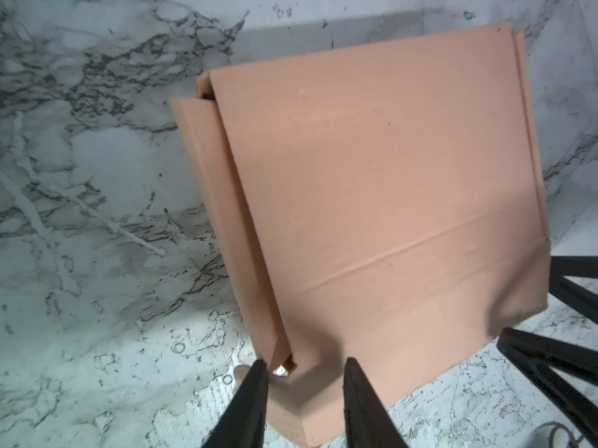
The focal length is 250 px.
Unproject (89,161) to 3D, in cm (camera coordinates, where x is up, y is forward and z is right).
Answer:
(2.6, 11.7, -9.5)

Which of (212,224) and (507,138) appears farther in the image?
(507,138)

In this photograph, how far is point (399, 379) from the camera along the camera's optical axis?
0.107m

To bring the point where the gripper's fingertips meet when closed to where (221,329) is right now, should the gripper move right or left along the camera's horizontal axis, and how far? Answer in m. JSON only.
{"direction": "left", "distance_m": 0.043}

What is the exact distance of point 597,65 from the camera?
191 mm

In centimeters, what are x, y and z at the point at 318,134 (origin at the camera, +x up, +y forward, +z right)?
(3.1, 9.4, 0.8)

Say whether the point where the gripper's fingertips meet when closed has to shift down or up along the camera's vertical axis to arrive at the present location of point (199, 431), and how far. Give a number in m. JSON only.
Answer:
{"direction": "down", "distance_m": 0.052}

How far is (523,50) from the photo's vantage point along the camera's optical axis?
121 millimetres

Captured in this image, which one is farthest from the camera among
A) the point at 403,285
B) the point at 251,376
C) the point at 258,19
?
the point at 258,19

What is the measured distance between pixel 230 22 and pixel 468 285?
0.548ft

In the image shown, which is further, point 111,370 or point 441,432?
point 441,432

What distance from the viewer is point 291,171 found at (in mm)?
92

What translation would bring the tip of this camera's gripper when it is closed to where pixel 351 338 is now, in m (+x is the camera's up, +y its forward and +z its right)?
(0.010, 0.006, 0.020)

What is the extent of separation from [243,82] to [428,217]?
0.292ft

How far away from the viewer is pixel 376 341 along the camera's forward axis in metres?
0.102

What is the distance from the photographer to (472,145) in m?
0.114

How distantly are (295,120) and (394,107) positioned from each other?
0.043 meters

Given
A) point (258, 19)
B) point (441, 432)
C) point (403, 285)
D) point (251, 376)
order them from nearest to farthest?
point (251, 376) < point (403, 285) < point (258, 19) < point (441, 432)

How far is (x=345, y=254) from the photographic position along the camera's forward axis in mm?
97

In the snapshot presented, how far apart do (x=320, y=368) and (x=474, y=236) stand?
0.089 m

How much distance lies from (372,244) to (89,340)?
0.138 meters

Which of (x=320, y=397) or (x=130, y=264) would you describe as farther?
(x=130, y=264)

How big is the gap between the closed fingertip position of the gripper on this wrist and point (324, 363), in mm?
9

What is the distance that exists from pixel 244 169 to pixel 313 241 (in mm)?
35

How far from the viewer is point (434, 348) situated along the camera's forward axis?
112 mm

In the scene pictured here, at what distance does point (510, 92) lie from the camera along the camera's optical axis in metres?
0.119

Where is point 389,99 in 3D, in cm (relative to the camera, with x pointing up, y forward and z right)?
(4.7, 10.2, 3.7)
